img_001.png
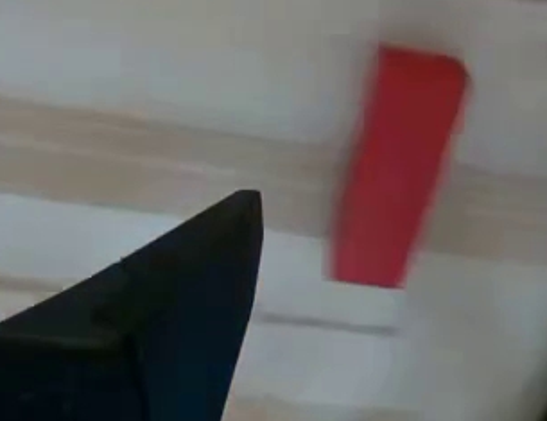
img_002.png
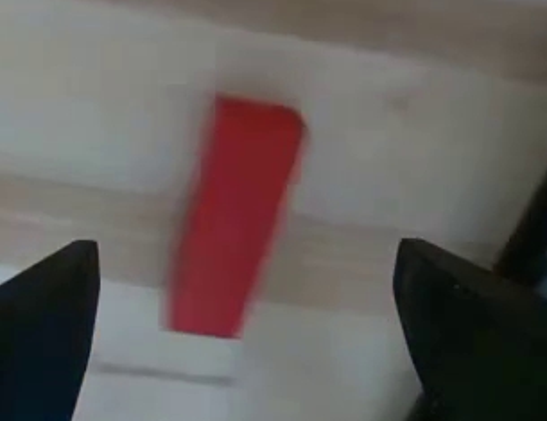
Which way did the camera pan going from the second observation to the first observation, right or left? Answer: Left.
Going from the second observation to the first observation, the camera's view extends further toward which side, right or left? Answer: Left.
